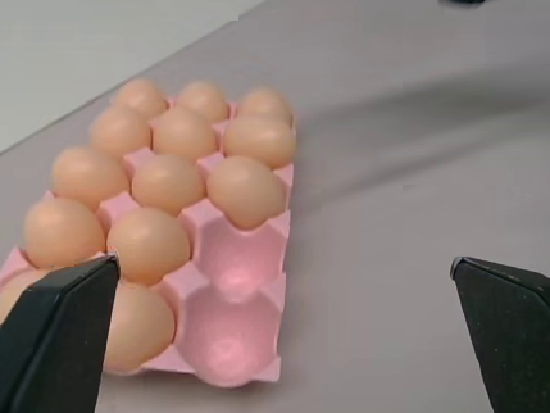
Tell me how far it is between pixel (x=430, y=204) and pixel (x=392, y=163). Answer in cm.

Best guess: 4.7 cm.

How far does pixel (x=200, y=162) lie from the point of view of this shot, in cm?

The depth is 29.8 cm.

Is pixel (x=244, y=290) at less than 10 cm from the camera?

no

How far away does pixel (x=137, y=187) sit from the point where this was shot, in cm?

About 26.4 cm from the camera.

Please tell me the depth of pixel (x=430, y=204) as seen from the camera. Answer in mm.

It's about 334 mm away.

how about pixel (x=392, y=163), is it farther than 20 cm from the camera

yes

